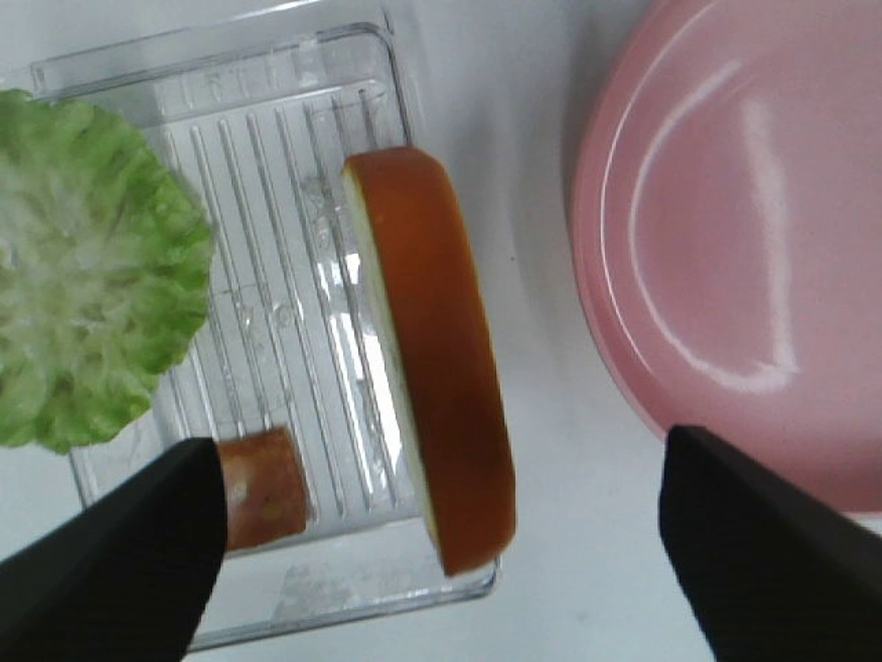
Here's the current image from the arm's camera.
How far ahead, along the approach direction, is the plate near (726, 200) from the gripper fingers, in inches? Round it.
6

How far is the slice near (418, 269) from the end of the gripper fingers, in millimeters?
41

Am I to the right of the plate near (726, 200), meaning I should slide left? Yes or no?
No.

